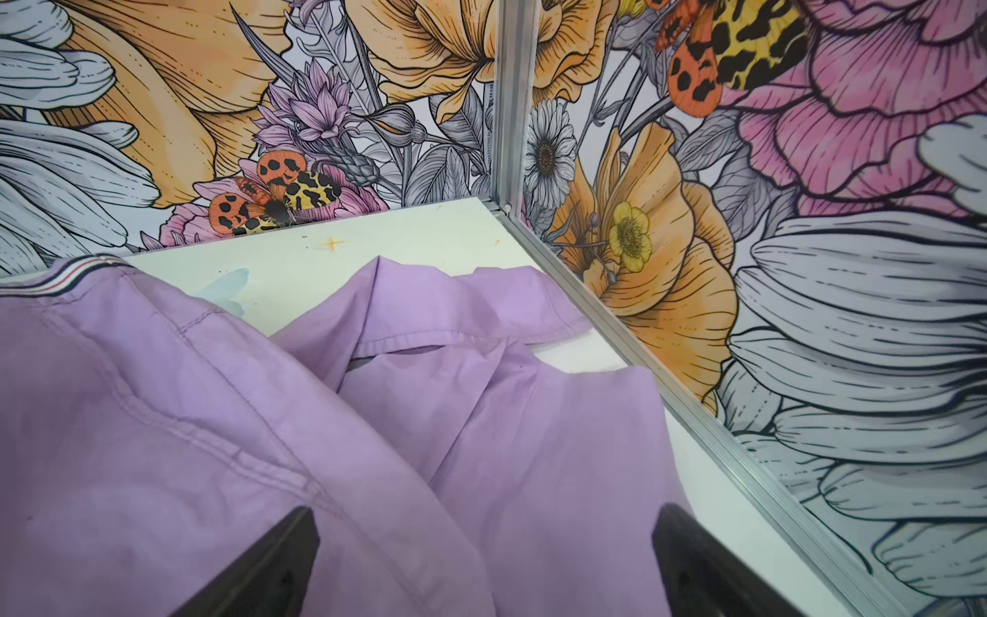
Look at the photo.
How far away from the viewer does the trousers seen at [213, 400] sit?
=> Its depth is about 14.6 centimeters.
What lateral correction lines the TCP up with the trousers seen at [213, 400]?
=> Estimate: 11.6 centimeters to the left.
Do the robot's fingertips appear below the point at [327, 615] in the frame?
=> No.
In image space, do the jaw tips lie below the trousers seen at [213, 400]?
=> Yes.
